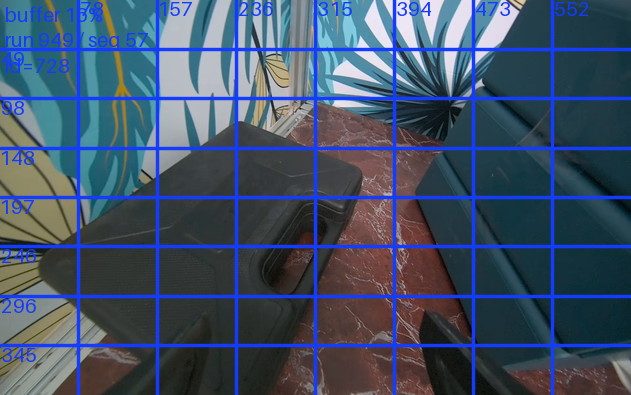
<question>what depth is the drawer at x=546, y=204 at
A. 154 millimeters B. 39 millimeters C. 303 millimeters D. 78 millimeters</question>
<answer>A.</answer>
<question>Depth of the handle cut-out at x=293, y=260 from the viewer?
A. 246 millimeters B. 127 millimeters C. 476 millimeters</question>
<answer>A.</answer>
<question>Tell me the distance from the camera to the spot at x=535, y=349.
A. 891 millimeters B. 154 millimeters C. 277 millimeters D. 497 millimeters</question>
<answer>B.</answer>
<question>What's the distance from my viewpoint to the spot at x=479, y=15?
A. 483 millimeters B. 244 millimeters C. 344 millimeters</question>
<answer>C.</answer>
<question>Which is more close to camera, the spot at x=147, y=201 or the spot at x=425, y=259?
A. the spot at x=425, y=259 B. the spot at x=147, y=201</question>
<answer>B.</answer>
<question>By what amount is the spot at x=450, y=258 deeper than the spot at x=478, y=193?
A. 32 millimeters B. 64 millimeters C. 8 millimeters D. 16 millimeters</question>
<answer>A.</answer>
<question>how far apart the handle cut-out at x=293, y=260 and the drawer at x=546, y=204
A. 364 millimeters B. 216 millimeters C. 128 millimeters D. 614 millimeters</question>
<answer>B.</answer>
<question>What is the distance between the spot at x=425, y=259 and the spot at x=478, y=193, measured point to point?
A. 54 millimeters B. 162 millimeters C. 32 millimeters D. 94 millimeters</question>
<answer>D.</answer>
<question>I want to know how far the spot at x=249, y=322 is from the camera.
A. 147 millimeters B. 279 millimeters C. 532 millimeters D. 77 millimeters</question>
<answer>A.</answer>
